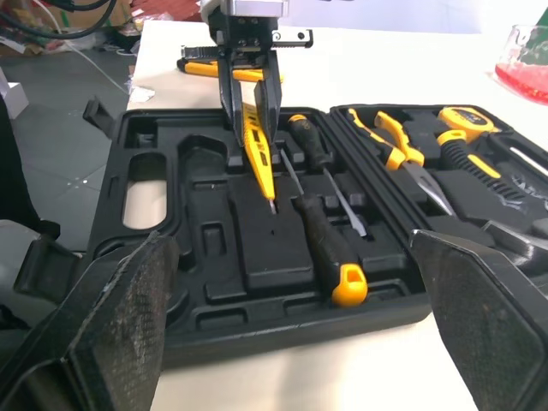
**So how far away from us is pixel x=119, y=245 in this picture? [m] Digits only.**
0.184

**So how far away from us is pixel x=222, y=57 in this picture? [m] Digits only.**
0.278

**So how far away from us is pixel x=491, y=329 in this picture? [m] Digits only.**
0.065

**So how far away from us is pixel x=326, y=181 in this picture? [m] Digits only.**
0.254

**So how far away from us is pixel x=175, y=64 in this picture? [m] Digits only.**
0.475

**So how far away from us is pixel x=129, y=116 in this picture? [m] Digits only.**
0.292

